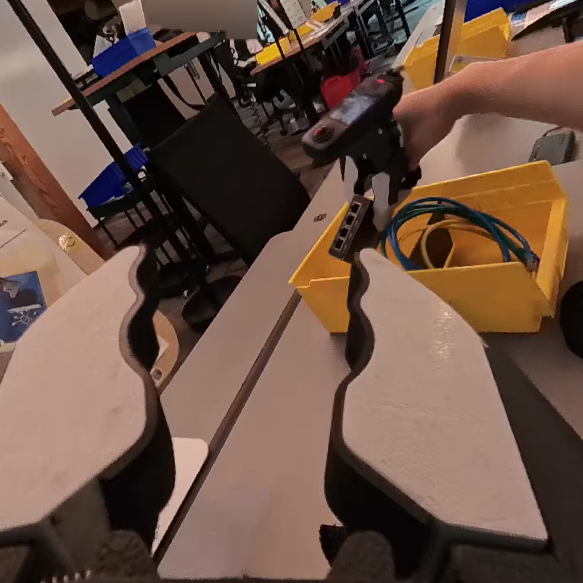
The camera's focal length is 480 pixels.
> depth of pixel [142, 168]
That's 255 cm.
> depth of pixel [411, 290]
That's 11 cm.
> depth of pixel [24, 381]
That's 8 cm.
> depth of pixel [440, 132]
That's 54 cm.
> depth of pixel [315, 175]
That's 356 cm.
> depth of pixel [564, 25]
That's 141 cm.
